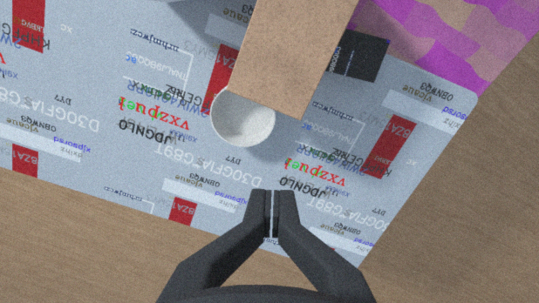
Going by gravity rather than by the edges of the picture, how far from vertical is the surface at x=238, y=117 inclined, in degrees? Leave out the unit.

90

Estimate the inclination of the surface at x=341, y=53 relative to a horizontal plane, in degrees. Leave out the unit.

0

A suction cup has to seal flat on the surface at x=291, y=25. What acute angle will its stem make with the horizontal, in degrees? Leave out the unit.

90

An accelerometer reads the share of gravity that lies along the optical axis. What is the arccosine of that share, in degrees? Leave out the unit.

25

